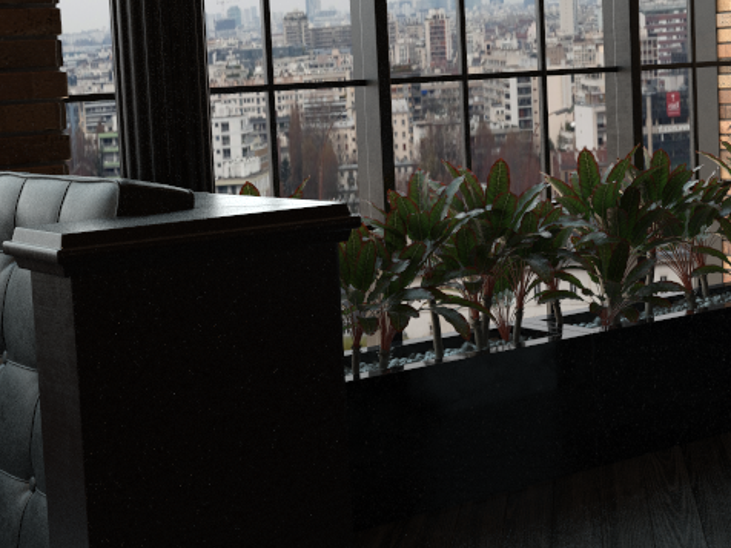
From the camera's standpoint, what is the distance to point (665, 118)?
5605 millimetres

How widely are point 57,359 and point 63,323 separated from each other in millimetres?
62

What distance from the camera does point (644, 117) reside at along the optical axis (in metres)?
5.53

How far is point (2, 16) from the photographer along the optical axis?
12.1 feet

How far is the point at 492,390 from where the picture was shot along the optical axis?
4.38 m

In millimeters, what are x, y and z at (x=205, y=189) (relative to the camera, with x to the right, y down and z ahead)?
(-338, -178, 2847)

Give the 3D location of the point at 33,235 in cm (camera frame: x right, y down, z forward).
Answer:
(-45, -5, 181)

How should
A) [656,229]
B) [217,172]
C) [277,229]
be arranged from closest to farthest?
[277,229], [217,172], [656,229]

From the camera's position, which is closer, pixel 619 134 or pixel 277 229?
pixel 277 229

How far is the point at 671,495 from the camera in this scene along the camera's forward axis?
437 cm

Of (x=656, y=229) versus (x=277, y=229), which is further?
(x=656, y=229)

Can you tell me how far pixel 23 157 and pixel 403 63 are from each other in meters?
1.55

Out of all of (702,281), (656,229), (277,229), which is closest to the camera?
(277,229)

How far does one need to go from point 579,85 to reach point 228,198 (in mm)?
3347

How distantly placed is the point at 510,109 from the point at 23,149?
2.03m

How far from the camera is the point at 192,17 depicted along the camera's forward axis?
2794mm

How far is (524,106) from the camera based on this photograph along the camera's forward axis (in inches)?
203

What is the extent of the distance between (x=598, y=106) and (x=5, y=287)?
354cm

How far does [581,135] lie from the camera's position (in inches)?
210

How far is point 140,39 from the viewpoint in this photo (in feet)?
9.09

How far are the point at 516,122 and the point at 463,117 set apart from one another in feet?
0.86

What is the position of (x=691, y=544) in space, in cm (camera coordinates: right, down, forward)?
(91, 75, 392)
